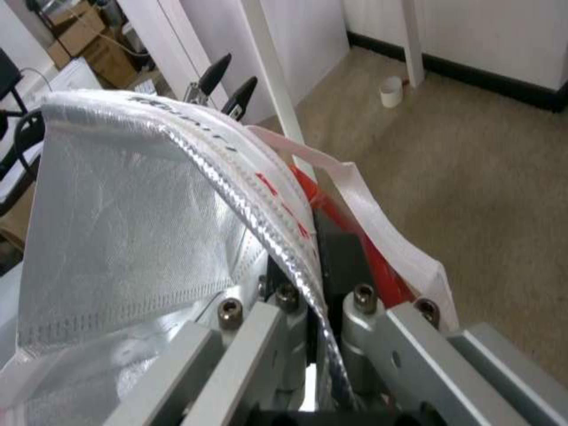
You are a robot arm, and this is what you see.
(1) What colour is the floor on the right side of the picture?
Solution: Brownish beige
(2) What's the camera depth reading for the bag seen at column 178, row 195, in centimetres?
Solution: 18.5
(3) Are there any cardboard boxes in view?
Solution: Yes, there are cardboard boxes in the background.
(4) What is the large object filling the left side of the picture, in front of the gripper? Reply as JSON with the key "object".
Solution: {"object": "insulated bag"}
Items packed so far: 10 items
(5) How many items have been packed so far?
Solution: So far, 10 items have been packed.
